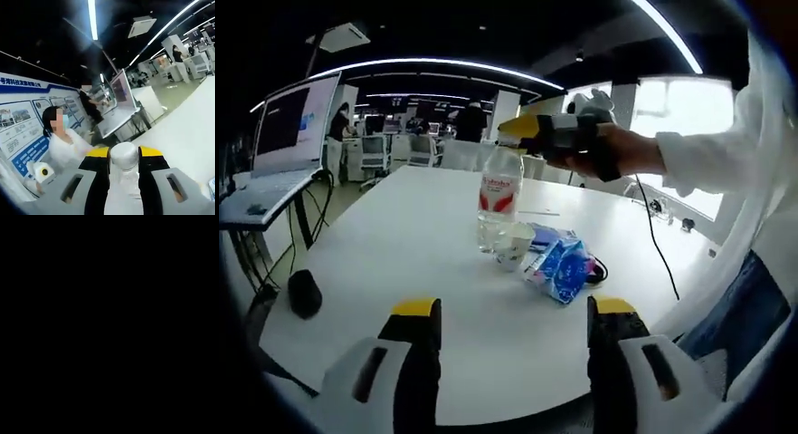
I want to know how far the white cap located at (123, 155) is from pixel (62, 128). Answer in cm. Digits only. 77
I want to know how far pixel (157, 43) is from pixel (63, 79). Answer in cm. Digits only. 498
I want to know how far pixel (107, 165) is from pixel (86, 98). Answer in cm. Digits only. 229
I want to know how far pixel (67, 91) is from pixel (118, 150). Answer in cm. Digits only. 450
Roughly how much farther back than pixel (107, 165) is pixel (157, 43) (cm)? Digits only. 340
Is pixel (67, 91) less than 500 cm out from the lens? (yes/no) Yes
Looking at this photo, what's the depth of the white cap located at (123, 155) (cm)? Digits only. 9
